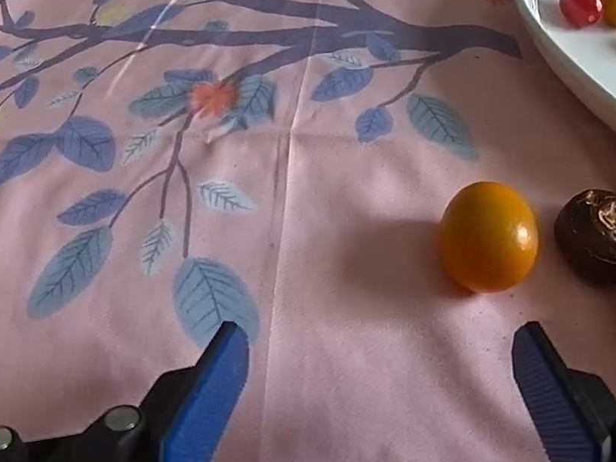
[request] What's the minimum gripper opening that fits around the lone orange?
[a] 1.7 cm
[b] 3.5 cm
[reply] [b] 3.5 cm
